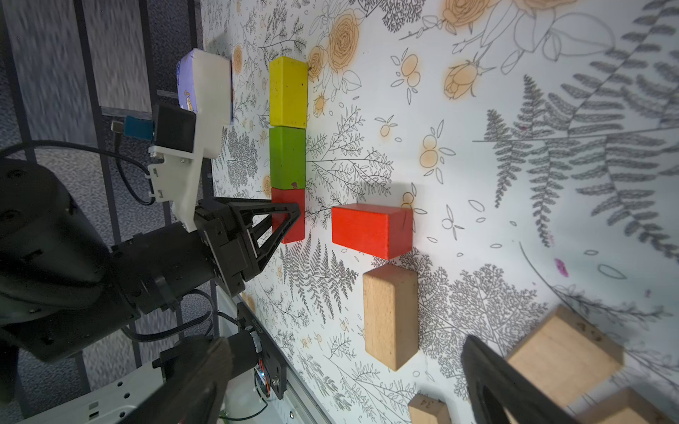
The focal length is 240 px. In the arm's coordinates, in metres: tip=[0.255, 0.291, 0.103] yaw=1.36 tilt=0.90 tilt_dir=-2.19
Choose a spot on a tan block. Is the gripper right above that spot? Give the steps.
Tan block: pixel (390, 283)
Spot straight below the gripper: (452, 282)
Error right in the image ~ -0.027 m
Error up in the image ~ -0.002 m
Image right, in the arm's axes = (cos(yaw), sin(yaw)) = (cos(1.36), sin(1.36)) = (0.209, 0.978)
Image up, in the arm's axes = (-sin(yaw), cos(yaw)) = (-0.978, 0.209)
Move = error right * image right + error up * image up = -0.027 * (0.209, 0.978) + (-0.002) * (-0.978, 0.209) = (-0.004, -0.027) m
Target = tip + move = (0.255, 0.291) + (-0.004, -0.027) = (0.251, 0.264) m
Distance to move = sqrt((-0.004)**2 + (-0.027)**2) = 0.027 m
Lined up (within 0.02 m)? 0.027 >= 0.02, so no
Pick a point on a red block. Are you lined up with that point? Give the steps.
Red block: pixel (371, 228)
Spot straight below the gripper: (452, 282)
Error right in the image ~ -0.043 m
Error up in the image ~ 0.031 m
Image right, in the arm's axes = (cos(yaw), sin(yaw)) = (cos(1.36), sin(1.36)) = (0.209, 0.978)
Image up, in the arm's axes = (-sin(yaw), cos(yaw)) = (-0.978, 0.209)
Move = error right * image right + error up * image up = -0.043 * (0.209, 0.978) + 0.031 * (-0.978, 0.209) = (-0.039, -0.036) m
Target = tip + move = (0.255, 0.291) + (-0.039, -0.036) = (0.216, 0.255) m
Distance to move = sqrt((-0.039)**2 + (-0.036)**2) = 0.053 m
Lined up (within 0.02 m)? 0.053 >= 0.02, so no
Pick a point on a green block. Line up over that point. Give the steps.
Green block: pixel (286, 139)
Spot straight below the gripper: (452, 282)
Error right in the image ~ -0.167 m
Error up in the image ~ 0.099 m
Image right, in the arm's axes = (cos(yaw), sin(yaw)) = (cos(1.36), sin(1.36)) = (0.209, 0.978)
Image up, in the arm's axes = (-sin(yaw), cos(yaw)) = (-0.978, 0.209)
Move = error right * image right + error up * image up = -0.167 * (0.209, 0.978) + 0.099 * (-0.978, 0.209) = (-0.132, -0.143) m
Target = tip + move = (0.255, 0.291) + (-0.132, -0.143) = (0.123, 0.148) m
Distance to move = sqrt((-0.132)**2 + (-0.143)**2) = 0.195 m
Lined up to begin with (within 0.02 m)? 0.195 >= 0.02, so no
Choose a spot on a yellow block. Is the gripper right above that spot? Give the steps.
Yellow block: pixel (288, 71)
Spot straight below the gripper: (452, 282)
Error right in the image ~ -0.160 m
Error up in the image ~ 0.158 m
Image right, in the arm's axes = (cos(yaw), sin(yaw)) = (cos(1.36), sin(1.36)) = (0.209, 0.978)
Image up, in the arm's axes = (-sin(yaw), cos(yaw)) = (-0.978, 0.209)
Move = error right * image right + error up * image up = -0.160 * (0.209, 0.978) + 0.158 * (-0.978, 0.209) = (-0.188, -0.123) m
Target = tip + move = (0.255, 0.291) + (-0.188, -0.123) = (0.067, 0.168) m
Distance to move = sqrt((-0.188)**2 + (-0.123)**2) = 0.225 m
Lined up (within 0.02 m)? 0.225 >= 0.02, so no
